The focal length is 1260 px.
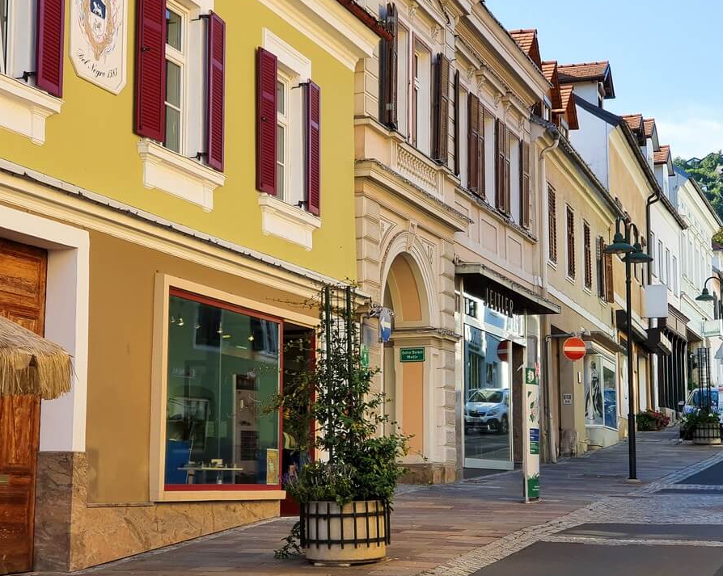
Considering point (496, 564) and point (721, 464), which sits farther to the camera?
point (721, 464)

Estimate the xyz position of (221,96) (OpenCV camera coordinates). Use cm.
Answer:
(-158, -215, 1414)

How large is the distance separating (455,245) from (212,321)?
9.20 meters

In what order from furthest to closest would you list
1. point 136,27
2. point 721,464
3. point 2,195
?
point 721,464 → point 136,27 → point 2,195

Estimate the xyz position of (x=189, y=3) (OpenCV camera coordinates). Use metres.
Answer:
(-1.87, -3.10, 13.74)

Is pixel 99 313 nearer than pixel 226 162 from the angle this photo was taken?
Yes

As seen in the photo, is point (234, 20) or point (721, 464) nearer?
point (234, 20)

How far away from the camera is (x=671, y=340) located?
56572 mm

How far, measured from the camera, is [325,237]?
674 inches

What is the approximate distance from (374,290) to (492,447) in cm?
711

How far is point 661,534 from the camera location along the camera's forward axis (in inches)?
542

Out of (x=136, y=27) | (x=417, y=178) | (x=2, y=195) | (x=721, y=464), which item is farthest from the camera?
(x=721, y=464)

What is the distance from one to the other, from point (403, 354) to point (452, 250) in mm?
2331

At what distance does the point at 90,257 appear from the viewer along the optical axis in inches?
460

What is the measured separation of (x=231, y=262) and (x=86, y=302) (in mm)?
2902

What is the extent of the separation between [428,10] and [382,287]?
16.9 feet

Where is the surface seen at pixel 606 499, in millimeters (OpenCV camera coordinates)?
(3575, 3098, 18482)

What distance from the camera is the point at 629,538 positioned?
1340cm

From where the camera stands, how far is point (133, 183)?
40.7 ft

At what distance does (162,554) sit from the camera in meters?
12.1

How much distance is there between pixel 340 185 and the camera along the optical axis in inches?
695

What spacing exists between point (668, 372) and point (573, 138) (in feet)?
64.2

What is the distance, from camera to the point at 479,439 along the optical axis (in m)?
23.5
